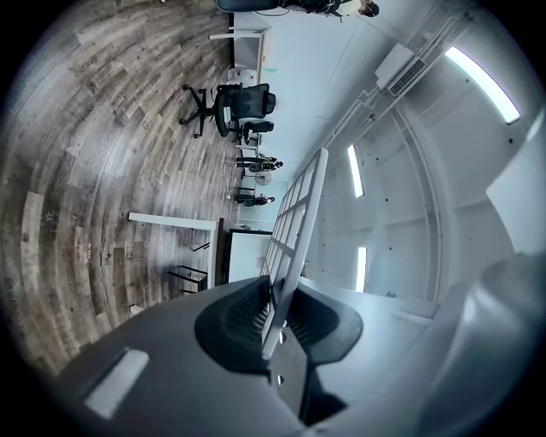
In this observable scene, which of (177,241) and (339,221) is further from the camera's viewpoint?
(339,221)

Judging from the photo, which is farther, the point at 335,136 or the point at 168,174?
the point at 335,136

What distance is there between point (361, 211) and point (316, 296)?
12.399 feet

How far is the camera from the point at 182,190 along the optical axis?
1.30 metres

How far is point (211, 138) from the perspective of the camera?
1.82 m

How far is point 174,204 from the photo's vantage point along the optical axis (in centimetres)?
117.3

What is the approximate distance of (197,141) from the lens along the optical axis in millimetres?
1434

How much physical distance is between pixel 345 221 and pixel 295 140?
9.928 feet

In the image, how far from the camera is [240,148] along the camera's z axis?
396.8 centimetres

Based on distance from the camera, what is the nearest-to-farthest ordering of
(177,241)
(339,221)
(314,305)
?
(314,305)
(177,241)
(339,221)

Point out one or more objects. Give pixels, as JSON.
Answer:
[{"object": "shelf", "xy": [295, 230]}]

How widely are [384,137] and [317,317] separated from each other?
12.532 ft

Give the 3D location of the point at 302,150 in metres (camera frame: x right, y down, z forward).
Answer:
(0.984, -2.271, 4.239)

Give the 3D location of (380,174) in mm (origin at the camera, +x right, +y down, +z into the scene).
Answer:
(2477, -938, 2451)

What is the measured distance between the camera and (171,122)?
84.9 centimetres

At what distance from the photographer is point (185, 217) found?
142.1cm

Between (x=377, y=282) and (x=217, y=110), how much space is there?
4.00 metres

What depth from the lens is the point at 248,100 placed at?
1.32 meters
